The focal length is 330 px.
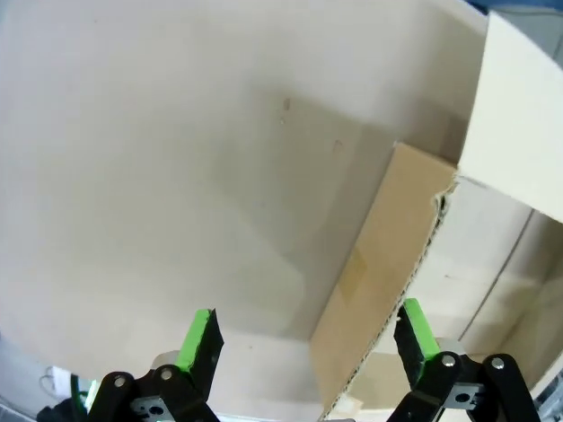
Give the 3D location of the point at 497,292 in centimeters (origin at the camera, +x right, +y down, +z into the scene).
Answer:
(26.0, 9.6, 32.4)

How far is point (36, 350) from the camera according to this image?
0.950 feet

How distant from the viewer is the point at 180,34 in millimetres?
234

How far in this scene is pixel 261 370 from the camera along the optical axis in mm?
362

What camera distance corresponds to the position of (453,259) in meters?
0.297

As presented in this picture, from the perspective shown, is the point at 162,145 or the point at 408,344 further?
the point at 162,145

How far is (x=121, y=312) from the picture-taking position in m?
0.304

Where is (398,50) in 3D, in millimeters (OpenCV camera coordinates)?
(112, -153, 273)

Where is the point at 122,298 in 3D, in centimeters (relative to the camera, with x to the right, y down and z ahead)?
(-16.3, 9.0, 29.9)

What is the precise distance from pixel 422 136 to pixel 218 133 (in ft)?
0.652

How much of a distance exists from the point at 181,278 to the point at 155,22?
0.238 m

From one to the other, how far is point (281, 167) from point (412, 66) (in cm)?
16.4

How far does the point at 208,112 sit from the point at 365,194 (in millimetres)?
160

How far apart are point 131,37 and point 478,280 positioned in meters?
0.417

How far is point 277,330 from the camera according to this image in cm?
34.2

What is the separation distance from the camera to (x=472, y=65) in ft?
0.953

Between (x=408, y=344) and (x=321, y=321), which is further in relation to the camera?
(x=321, y=321)

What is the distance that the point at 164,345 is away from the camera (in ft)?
1.083

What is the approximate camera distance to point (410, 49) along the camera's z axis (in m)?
0.274

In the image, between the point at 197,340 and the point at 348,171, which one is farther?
the point at 348,171

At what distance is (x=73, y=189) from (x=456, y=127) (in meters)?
0.388
